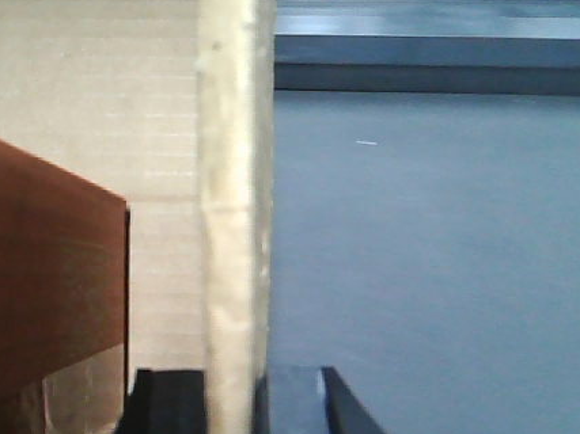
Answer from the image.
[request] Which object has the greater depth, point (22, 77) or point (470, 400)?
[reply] point (470, 400)
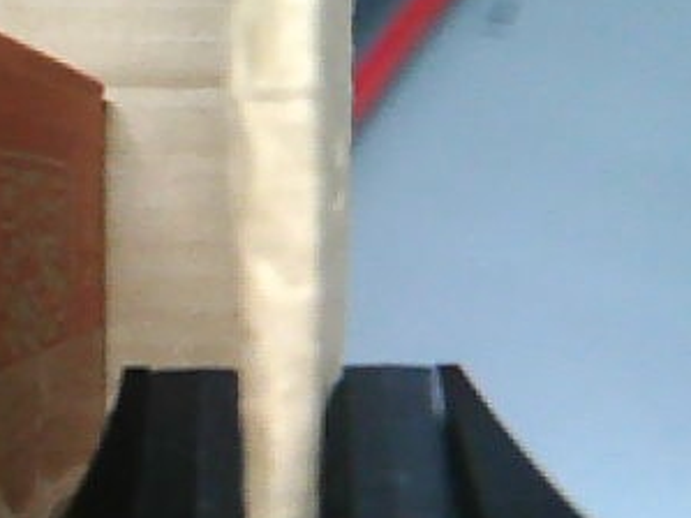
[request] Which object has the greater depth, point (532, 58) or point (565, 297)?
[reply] point (532, 58)
